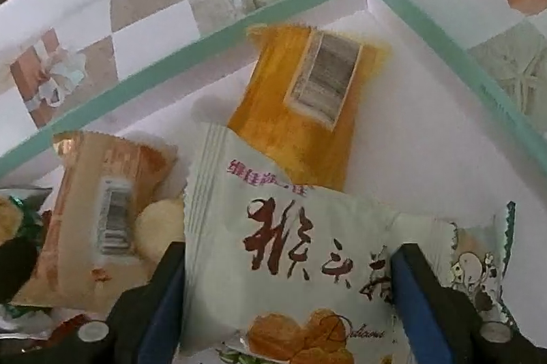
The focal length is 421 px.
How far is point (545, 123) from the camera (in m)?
0.18
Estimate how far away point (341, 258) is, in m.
0.11
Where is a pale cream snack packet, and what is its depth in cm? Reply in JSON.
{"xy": [301, 240], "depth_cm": 10.7}
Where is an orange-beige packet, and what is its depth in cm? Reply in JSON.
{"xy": [107, 205], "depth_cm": 16.4}
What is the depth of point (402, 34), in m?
0.23
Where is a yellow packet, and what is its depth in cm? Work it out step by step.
Pixel: (301, 96)
Edge pixels: (247, 88), (355, 120)
Size in pixels = √((355 - 247)² + (120 - 88)²) = 113 px
Real size ≈ 4.7 cm
Depth = focal length × real size / size in pixels = 421 × 4.7 / 113 = 17.5 cm
